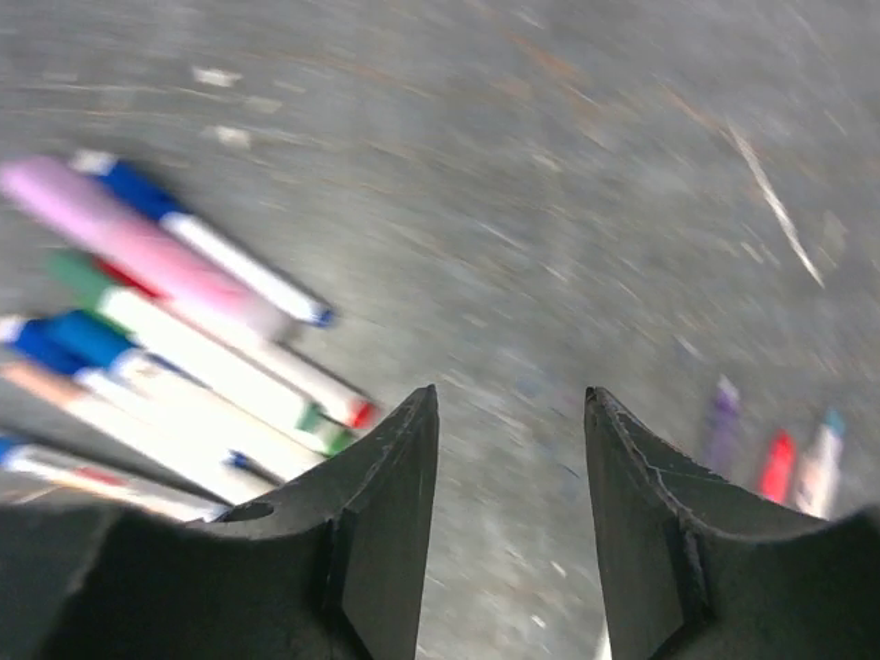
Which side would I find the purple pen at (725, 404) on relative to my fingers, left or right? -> Right
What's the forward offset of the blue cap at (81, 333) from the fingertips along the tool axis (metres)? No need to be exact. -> 0.06 metres
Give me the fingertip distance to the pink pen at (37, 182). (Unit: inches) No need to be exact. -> 8 inches
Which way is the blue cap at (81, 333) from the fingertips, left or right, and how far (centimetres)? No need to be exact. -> 17 centimetres to the left
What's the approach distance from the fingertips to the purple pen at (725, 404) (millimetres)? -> 47 millimetres
